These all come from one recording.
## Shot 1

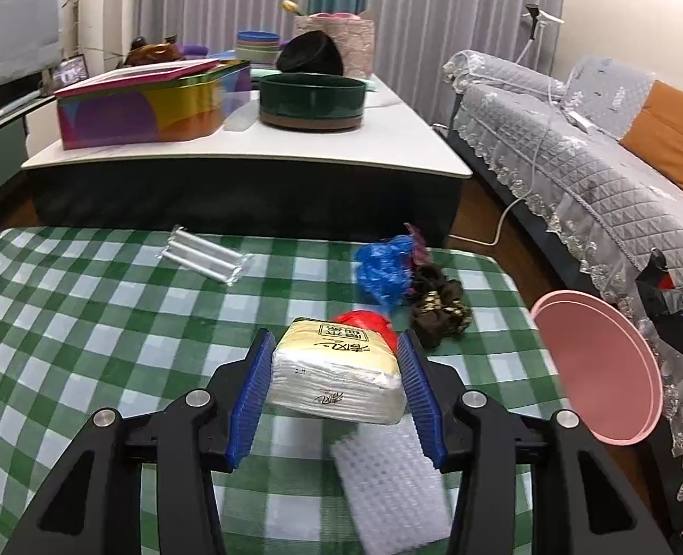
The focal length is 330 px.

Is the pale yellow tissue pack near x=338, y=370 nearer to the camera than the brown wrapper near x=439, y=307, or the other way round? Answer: the pale yellow tissue pack
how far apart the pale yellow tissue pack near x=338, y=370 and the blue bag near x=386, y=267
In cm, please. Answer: roughly 19.0 centimeters
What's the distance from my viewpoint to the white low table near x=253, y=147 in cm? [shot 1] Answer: roughly 31.1 centimeters
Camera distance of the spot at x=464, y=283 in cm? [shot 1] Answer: roughly 33.8 centimeters
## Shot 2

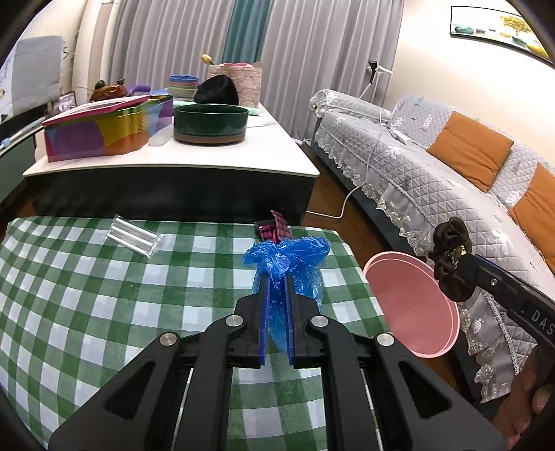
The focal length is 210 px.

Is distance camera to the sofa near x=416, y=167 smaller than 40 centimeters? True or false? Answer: false
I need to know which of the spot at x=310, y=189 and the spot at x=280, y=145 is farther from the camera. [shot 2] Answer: the spot at x=280, y=145
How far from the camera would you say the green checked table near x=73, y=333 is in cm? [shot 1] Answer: roughly 22.4 centimeters
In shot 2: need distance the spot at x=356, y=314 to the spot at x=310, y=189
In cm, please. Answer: roughly 19.6 centimeters
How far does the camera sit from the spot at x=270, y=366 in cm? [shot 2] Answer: roughly 17.7 centimeters
